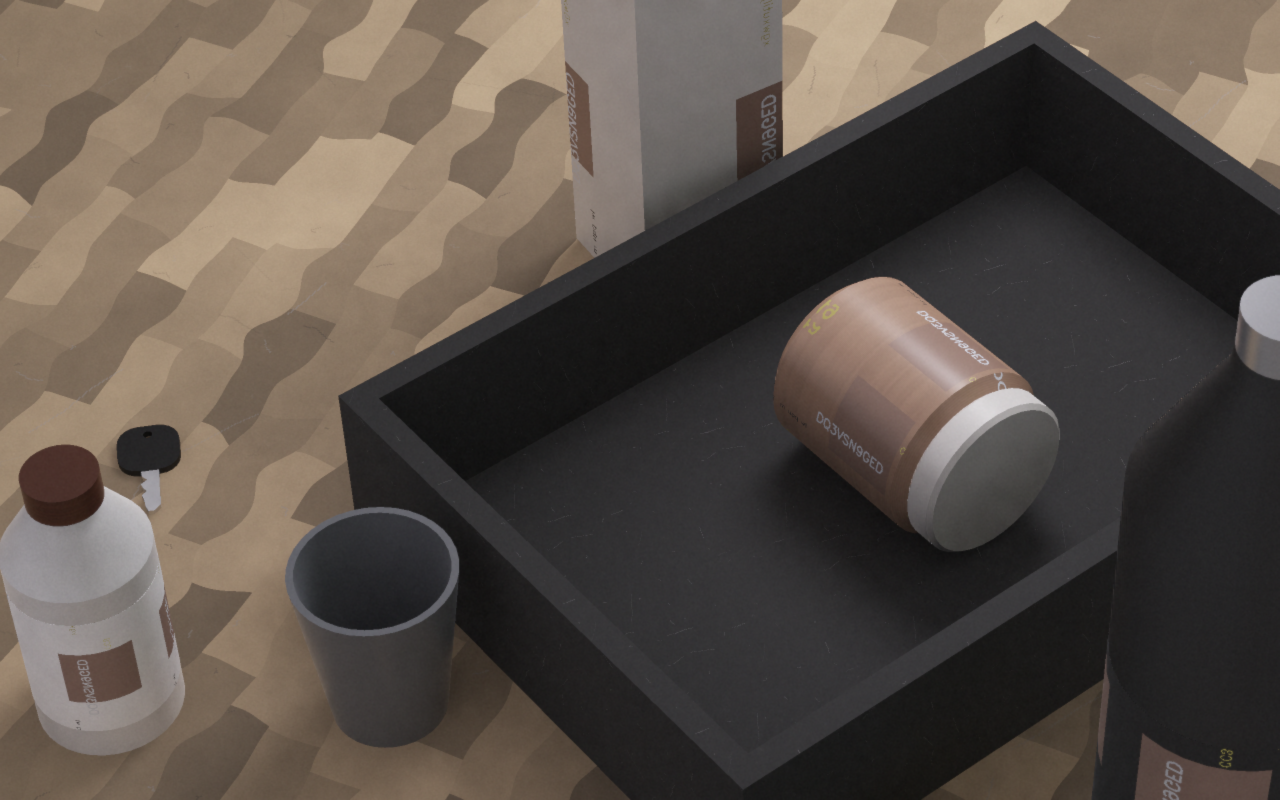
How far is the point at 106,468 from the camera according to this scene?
1372 mm

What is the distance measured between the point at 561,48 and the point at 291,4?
0.466ft

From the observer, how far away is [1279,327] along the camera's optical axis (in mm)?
960

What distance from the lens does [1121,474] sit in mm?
1344

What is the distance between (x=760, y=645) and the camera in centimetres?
128.4

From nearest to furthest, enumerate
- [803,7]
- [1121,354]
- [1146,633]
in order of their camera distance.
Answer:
[1146,633], [1121,354], [803,7]

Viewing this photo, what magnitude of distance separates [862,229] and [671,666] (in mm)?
256

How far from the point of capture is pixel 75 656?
121.7 centimetres

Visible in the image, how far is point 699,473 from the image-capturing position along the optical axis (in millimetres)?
1354

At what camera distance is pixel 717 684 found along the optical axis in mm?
1270

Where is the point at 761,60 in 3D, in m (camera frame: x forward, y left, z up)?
(1.364, -0.052, 0.145)

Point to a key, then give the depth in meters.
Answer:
(149, 458), 1.371 meters

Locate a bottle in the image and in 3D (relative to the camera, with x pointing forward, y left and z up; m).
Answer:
(90,608), at (1.200, 0.206, -0.078)

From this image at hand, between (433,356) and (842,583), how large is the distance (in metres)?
0.191

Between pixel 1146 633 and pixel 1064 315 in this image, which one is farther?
pixel 1064 315

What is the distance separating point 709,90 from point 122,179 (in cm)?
31.3

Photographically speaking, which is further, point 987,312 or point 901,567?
point 987,312

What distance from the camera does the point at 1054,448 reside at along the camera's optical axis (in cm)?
130.4

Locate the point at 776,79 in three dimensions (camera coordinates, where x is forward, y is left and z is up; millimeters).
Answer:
(1377, -59, 138)
